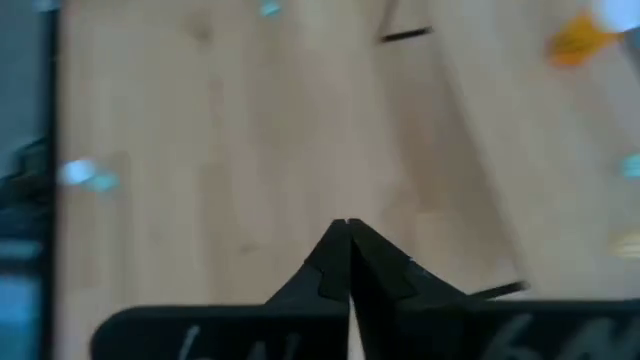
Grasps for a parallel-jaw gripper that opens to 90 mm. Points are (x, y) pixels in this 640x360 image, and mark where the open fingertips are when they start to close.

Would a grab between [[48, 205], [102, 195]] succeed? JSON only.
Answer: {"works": false, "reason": "slips"}

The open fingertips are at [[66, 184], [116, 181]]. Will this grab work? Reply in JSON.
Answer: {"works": true}

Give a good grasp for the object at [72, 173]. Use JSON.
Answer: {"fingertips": [[82, 194], [101, 161]]}

